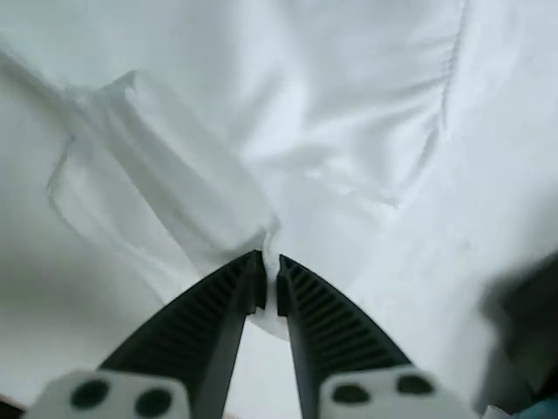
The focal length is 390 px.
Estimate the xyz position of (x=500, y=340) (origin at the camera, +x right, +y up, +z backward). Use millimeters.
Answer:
(116, -71, -217)

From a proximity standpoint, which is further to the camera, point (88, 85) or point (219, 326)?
point (88, 85)

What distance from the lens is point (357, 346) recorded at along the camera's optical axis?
0.300 ft

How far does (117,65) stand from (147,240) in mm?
83

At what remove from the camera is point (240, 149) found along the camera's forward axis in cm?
18.8

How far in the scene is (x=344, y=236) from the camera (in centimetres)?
20.0

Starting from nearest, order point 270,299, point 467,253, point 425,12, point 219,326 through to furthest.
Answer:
point 219,326 → point 270,299 → point 425,12 → point 467,253

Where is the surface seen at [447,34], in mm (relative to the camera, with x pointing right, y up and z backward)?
(72, 78, -177)

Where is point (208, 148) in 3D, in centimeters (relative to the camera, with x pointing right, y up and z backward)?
(-3.6, 2.8, -18.0)

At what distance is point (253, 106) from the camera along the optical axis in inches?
7.25

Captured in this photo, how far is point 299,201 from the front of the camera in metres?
0.195

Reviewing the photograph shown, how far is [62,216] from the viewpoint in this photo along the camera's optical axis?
0.195 meters

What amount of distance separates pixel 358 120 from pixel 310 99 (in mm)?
25

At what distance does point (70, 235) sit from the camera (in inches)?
7.79

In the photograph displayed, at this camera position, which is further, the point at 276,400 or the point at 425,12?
the point at 276,400

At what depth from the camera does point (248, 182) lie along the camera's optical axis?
7.33 inches

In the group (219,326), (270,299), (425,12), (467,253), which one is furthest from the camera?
(467,253)

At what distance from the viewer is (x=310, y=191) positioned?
0.637 ft

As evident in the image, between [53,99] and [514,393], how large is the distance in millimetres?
288

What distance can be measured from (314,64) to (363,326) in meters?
0.125

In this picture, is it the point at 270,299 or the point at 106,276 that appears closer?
the point at 270,299

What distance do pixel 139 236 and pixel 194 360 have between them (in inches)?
4.94

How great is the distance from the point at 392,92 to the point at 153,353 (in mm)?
151
